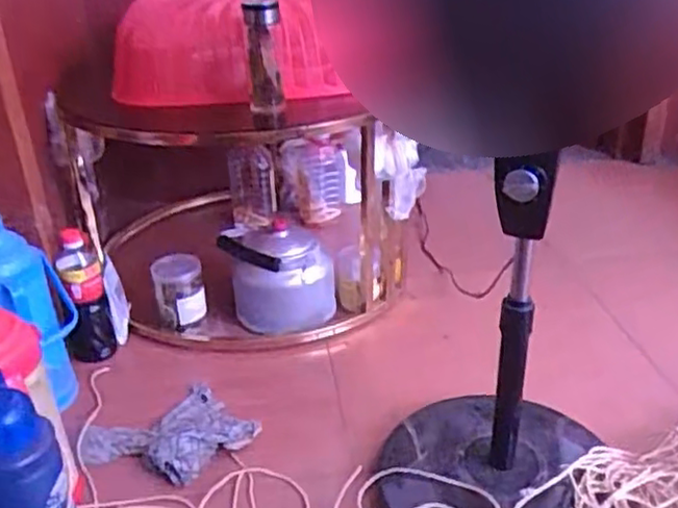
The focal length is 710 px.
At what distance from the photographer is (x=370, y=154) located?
1.270 meters

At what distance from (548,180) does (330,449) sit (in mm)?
622

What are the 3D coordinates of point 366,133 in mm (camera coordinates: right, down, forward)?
(46, -205, 1206)

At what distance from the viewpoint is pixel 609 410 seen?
1273 millimetres

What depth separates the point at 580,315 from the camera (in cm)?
135.5

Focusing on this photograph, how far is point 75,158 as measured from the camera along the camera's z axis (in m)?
1.337

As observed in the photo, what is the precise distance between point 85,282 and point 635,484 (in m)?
0.938

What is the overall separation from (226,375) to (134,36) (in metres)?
0.706

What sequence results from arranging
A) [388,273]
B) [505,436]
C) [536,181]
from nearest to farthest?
1. [536,181]
2. [505,436]
3. [388,273]

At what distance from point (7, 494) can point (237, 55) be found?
80.7 cm

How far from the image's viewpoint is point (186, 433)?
1.126m

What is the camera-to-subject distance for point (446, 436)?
3.786ft

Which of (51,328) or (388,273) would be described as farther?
(388,273)

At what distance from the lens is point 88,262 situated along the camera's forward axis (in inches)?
50.41

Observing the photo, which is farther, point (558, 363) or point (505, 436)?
point (558, 363)

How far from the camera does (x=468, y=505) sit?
3.315 ft

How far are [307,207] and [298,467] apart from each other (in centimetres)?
80.9

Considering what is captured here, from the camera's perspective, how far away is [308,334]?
1.370m

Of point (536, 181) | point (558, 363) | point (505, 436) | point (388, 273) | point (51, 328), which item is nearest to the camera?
point (536, 181)

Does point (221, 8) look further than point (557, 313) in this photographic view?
No

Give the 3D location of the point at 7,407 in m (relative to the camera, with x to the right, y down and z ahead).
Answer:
(-0.372, 0.173, 0.793)

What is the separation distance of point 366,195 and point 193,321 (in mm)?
423

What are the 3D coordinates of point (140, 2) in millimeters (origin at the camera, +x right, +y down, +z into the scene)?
(-408, -516, 1449)
